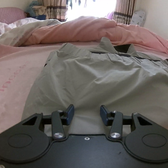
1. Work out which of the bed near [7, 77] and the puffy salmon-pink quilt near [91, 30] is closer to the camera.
the bed
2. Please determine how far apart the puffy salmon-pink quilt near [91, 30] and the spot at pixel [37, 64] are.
398 mm
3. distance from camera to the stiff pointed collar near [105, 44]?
362 mm
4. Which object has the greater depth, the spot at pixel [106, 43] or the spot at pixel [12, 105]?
the spot at pixel [106, 43]
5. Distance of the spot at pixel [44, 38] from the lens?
476 mm
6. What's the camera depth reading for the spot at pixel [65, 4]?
1586 mm
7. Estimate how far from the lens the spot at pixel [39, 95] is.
152 mm
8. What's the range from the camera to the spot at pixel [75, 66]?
222 mm
